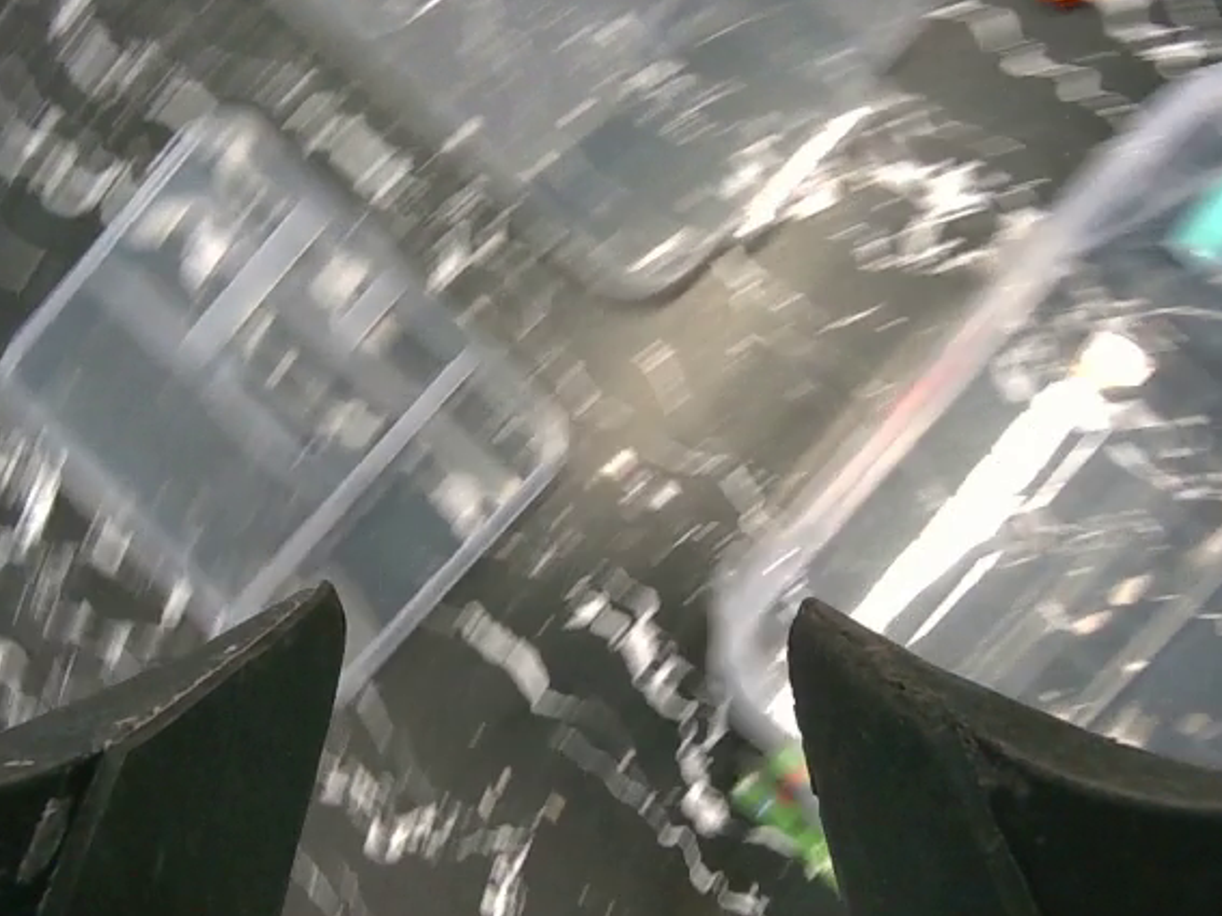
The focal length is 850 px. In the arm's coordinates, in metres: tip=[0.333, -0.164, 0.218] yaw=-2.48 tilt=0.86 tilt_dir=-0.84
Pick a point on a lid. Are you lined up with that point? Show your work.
Lid: pixel (608, 108)
Where the gripper would land if lowered vertically: (608, 544)
Gap right in the picture ~ 0.000 m
Gap up in the picture ~ 0.180 m
Picture right, in the arm's axes = (cos(yaw), sin(yaw)) = (cos(-2.48), sin(-2.48)) = (-0.789, -0.614)
Picture up, in the arm's axes = (-sin(yaw), cos(yaw)) = (0.614, -0.789)
Move = gap right * picture right + gap up * picture up = 0.000 * (-0.789, -0.614) + 0.180 * (0.614, -0.789) = (0.111, -0.142) m
Goal = tip + move = (0.333, -0.164) + (0.111, -0.142) = (0.444, -0.306) m
Length of the move = sqrt(0.111**2 + (-0.142)**2) = 0.180 m
Lined up (within 0.02 m)? 0.180 >= 0.02, so no
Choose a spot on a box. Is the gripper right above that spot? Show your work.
Box: pixel (1106, 475)
Where the gripper would land if lowered vertically: (608, 544)
Gap right in the picture ~ 0.196 m
Gap up in the picture ~ 0.029 m
Picture right, in the arm's axes = (cos(yaw), sin(yaw)) = (cos(-2.48), sin(-2.48)) = (-0.789, -0.614)
Picture up, in the arm's axes = (-sin(yaw), cos(yaw)) = (0.614, -0.789)
Move = gap right * picture right + gap up * picture up = 0.196 * (-0.789, -0.614) + 0.029 * (0.614, -0.789) = (-0.137, -0.143) m
Goal = tip + move = (0.333, -0.164) + (-0.137, -0.143) = (0.196, -0.307) m
Length of the move = sqrt((-0.137)**2 + (-0.143)**2) = 0.198 m
Lined up (within 0.02 m)? 0.198 >= 0.02, so no
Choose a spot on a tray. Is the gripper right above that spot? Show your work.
Tray: pixel (266, 389)
Where the gripper would land if lowered vertically: (608, 544)
Gap right in the picture ~ -0.148 m
Gap up in the picture ~ 0.067 m
Picture right, in the arm's axes = (cos(yaw), sin(yaw)) = (cos(-2.48), sin(-2.48)) = (-0.789, -0.614)
Picture up, in the arm's axes = (-sin(yaw), cos(yaw)) = (0.614, -0.789)
Move = gap right * picture right + gap up * picture up = -0.148 * (-0.789, -0.614) + 0.067 * (0.614, -0.789) = (0.158, 0.038) m
Goal = tip + move = (0.333, -0.164) + (0.158, 0.038) = (0.491, -0.126) m
Length of the move = sqrt(0.158**2 + 0.038**2) = 0.163 m
Lined up (within 0.02 m)? 0.163 >= 0.02, so no
